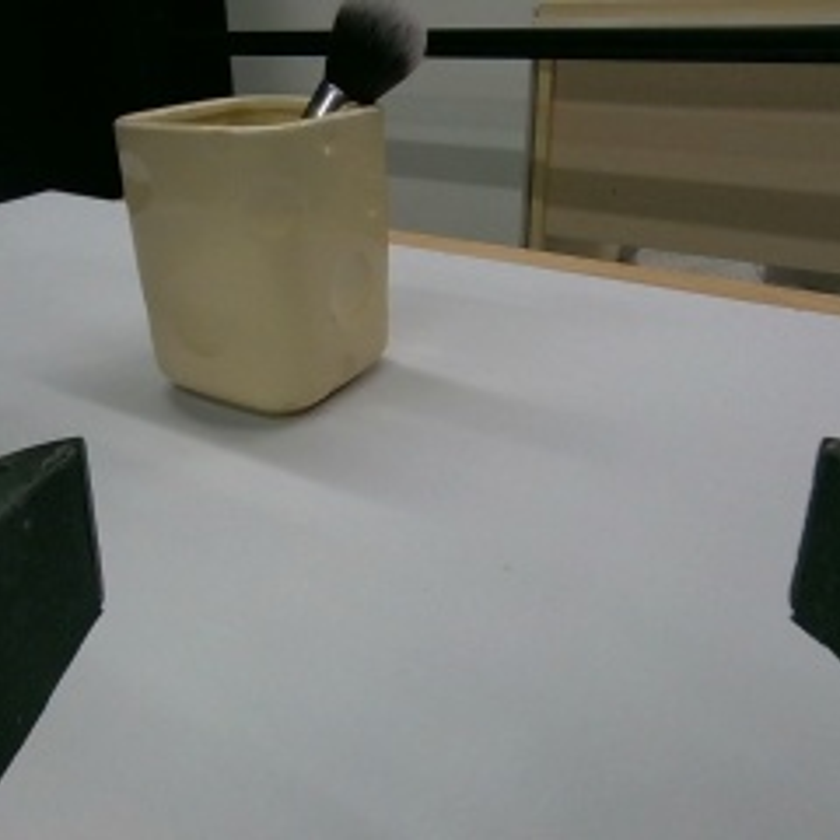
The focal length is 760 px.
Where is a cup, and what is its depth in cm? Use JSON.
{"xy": [257, 183], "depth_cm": 25.1}
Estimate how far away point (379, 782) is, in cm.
16.2
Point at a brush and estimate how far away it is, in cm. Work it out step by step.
Pixel: (376, 54)
Endpoints: (331, 54), (404, 77)
Size in pixels = √((404 − 331)² + (77 − 54)²) = 77 px
True size ≈ 2.8 cm
Depth = focal length × true size ÷ size in pixels = 760 × 2.8 ÷ 77 = 27.6 cm
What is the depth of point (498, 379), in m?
0.33
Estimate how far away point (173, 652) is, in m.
0.20
